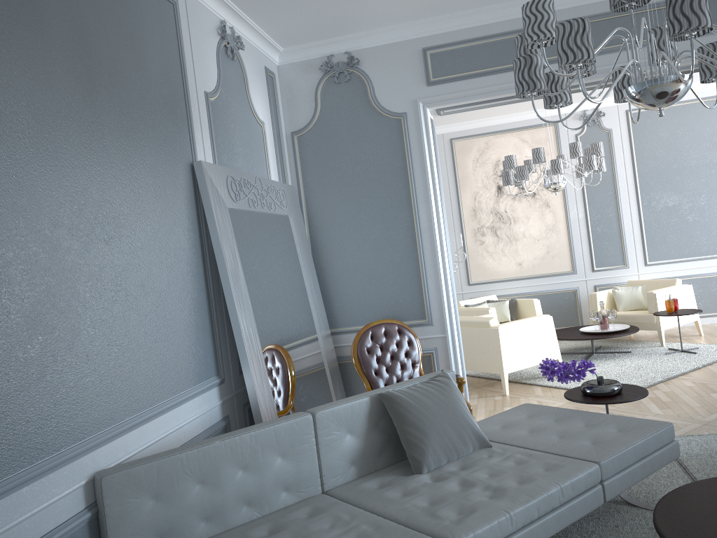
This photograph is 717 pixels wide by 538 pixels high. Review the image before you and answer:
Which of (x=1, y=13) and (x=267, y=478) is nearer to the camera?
(x=1, y=13)

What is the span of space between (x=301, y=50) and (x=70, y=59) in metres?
2.37

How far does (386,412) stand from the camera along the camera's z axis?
8.62 feet

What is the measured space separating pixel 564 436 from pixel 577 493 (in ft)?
1.66

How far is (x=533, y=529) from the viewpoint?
2075 millimetres

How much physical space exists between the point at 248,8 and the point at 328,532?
283cm

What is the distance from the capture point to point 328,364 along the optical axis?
4041 mm

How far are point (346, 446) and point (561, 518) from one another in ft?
2.75

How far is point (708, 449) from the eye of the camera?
3299 millimetres

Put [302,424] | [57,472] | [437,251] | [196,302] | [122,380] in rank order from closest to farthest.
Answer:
1. [57,472]
2. [122,380]
3. [302,424]
4. [196,302]
5. [437,251]

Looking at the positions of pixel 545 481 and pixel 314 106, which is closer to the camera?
pixel 545 481

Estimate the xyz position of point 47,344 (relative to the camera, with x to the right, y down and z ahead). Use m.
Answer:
(-0.93, 0.26, 1.85)

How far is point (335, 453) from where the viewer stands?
2454 mm

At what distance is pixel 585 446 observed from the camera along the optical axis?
8.37 feet

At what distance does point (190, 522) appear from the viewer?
2.09 metres

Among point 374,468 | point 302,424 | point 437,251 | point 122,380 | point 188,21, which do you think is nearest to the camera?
point 122,380

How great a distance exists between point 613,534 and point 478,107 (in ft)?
9.23

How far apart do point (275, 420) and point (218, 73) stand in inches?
76.1

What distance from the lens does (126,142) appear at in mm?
2395

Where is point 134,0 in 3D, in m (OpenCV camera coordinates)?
(-0.93, -1.07, 2.58)

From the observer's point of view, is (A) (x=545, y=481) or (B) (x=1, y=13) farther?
(A) (x=545, y=481)

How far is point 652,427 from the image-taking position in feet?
8.76

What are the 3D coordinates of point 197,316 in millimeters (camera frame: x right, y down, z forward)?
(-722, 263, 2777)
